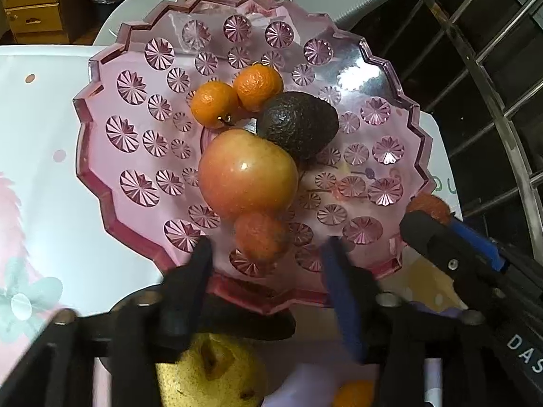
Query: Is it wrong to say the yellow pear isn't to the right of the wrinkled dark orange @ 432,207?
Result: No.
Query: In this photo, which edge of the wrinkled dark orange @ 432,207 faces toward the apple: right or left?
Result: Left.
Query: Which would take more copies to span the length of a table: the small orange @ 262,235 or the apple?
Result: The small orange.
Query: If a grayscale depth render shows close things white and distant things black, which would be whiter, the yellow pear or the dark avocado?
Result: The yellow pear.
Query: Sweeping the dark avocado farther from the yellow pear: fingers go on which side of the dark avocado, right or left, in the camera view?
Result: Left.
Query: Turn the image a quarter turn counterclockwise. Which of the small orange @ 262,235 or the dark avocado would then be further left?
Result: The dark avocado.
